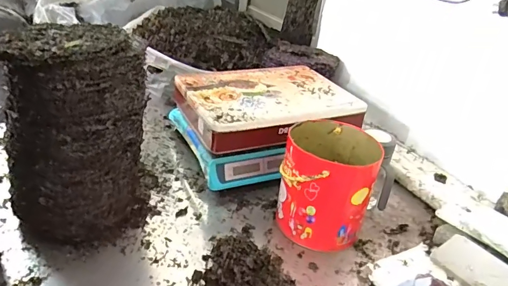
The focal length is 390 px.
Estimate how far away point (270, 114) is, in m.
0.882
